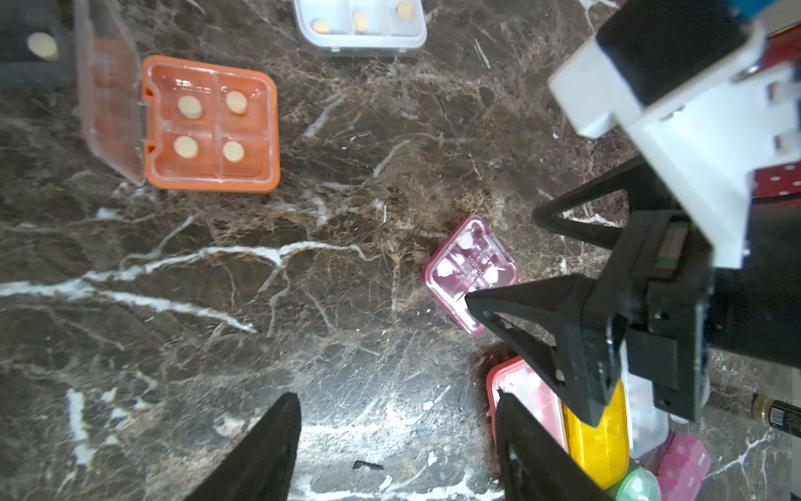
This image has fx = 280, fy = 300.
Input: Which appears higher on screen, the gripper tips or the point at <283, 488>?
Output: the gripper tips
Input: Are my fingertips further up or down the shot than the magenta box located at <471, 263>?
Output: down
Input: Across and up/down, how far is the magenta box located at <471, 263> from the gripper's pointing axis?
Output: right 61 millimeters; down 24 millimeters
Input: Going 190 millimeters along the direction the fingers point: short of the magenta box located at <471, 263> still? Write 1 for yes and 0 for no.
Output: 0
